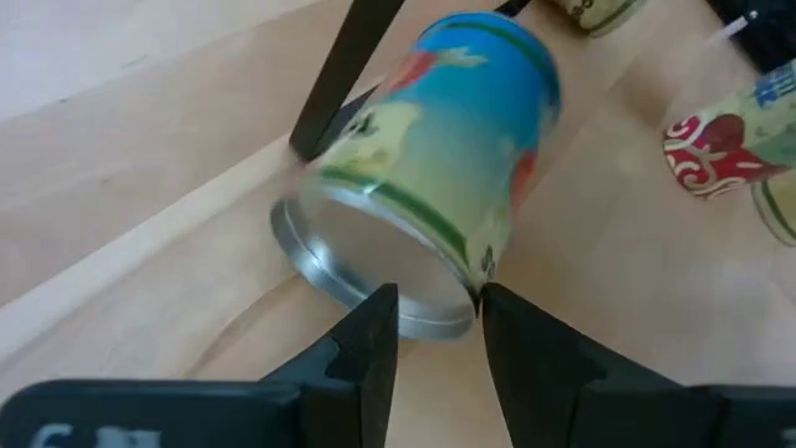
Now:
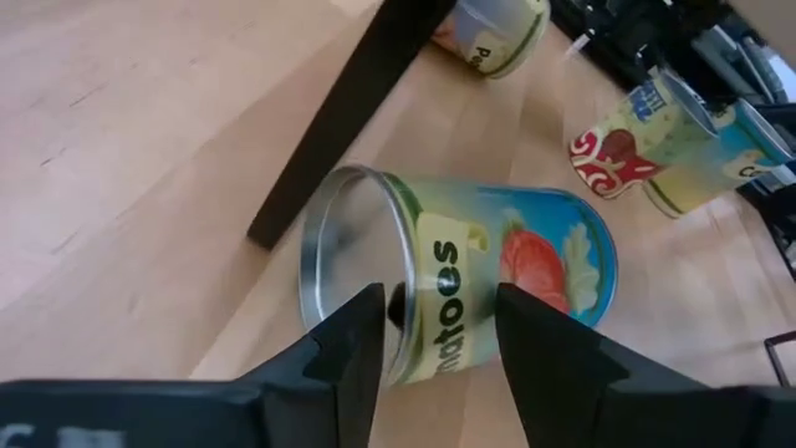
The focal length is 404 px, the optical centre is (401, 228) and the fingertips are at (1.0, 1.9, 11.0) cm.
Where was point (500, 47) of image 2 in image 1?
[606, 1]
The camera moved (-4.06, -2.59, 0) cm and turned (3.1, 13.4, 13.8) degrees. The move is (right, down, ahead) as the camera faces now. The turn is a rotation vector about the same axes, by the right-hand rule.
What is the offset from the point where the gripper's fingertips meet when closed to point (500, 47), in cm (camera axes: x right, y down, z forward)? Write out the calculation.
In image 1: (606, 1)
Lens distortion: small
Corrected for the turn = (606, 1) rotated by (-3.1, -13.4, -13.8) degrees = (445, 16)
Parallax in x = 445 - 500 = -55 px
Pixels from centre = 445 - 401 = 44 px
Depth = (focal length * move right - pixels from centre * move ahead) / parallax = (404 * (-4.06) - 44 * 0) / (-55) = (-1640.24 - 0) / (-55) = -1640.24 / (-55) = 29.8 cm
Right of the camera = (x - centre x) * depth / focal length = (500 - 401) * 29.8 / 404 = 7.3 cm
Down from the camera = (y - centre y) * depth / focal length = (47 - 228) * 29.8 / 404 = -13.4 cm
From the fingertips = (right, down, depth) - fingertips = (7.3, -13.4, 29.8) - (1.0, 1.9, 11.0) = (6.3, -15.3, 18.8) cm
Between the fingers? no
